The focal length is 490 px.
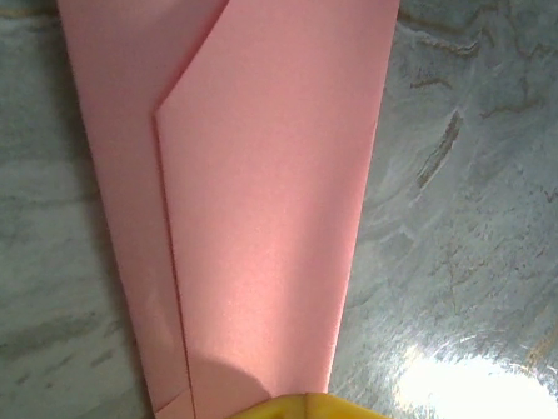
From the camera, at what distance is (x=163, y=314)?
0.224 feet

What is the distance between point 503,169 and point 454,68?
0.144ft

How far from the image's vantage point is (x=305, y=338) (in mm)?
88

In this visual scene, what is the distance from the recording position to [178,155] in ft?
0.215

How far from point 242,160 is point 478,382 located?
129 mm

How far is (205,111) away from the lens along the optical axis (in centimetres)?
6.7

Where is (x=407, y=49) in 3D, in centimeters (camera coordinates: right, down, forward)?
(2.7, -3.4, 10.4)

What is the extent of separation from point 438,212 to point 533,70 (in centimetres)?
6.7

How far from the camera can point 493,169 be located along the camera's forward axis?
14.3 centimetres

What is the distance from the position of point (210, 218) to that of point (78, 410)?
31 millimetres

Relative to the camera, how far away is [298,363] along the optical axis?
0.088 m

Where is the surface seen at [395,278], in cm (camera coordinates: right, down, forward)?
(2.7, 1.6, 11.3)

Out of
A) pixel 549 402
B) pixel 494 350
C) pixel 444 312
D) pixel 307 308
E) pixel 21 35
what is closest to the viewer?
pixel 21 35

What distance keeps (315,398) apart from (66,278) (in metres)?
0.047

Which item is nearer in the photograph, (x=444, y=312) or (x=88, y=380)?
(x=88, y=380)

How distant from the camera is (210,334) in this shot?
2.89 inches

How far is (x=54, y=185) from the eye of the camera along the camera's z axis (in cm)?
5.8

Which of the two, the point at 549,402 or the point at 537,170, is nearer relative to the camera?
the point at 537,170

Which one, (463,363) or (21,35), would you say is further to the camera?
(463,363)

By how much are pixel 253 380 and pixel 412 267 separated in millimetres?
54

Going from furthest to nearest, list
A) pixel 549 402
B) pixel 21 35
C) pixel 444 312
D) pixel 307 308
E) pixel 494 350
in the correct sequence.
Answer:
pixel 549 402 > pixel 494 350 > pixel 444 312 > pixel 307 308 > pixel 21 35

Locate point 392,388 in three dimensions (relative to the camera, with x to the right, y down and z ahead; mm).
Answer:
(28, 45, 119)

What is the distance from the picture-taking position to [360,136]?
8.8cm
